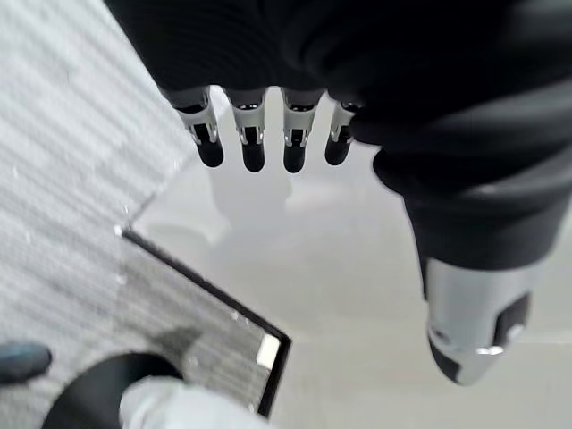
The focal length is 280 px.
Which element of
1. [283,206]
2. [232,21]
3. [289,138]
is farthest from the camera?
[283,206]

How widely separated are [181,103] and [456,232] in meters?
0.121

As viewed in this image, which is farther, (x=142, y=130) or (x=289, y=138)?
(x=142, y=130)

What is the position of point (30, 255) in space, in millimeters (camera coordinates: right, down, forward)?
(-576, 54, 616)

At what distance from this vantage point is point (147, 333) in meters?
0.714

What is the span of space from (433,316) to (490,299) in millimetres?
23

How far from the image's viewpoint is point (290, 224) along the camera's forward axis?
0.552 m

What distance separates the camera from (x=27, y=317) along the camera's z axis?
606 mm

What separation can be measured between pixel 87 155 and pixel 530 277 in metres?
0.845

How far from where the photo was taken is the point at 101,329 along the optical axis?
0.668 meters

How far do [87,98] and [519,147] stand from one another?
884 mm

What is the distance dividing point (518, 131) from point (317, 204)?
1.502ft

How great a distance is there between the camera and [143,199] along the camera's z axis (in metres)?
0.727

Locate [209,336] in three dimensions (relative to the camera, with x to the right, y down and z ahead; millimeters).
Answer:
(-231, 296, 784)

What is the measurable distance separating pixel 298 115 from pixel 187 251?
661 millimetres

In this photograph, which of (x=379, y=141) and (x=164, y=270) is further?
(x=164, y=270)

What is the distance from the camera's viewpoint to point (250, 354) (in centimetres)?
83.2

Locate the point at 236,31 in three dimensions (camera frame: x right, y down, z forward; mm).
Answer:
(-13, -46, 65)

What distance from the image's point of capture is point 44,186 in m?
0.636

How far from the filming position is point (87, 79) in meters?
0.681

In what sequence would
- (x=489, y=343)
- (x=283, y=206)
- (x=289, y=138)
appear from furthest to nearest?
(x=283, y=206)
(x=289, y=138)
(x=489, y=343)

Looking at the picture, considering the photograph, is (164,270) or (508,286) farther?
(164,270)

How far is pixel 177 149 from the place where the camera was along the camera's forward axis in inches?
30.14
